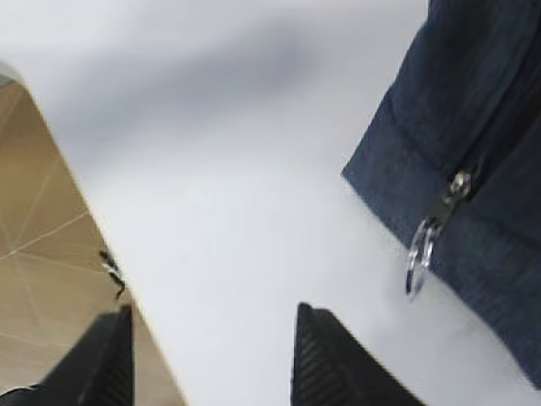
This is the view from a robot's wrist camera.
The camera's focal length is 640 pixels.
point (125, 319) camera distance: 108 mm
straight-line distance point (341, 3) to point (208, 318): 194 mm
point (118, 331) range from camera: 103 mm
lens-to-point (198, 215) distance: 310 mm
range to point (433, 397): 270 mm
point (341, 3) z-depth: 366 mm
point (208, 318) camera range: 287 mm
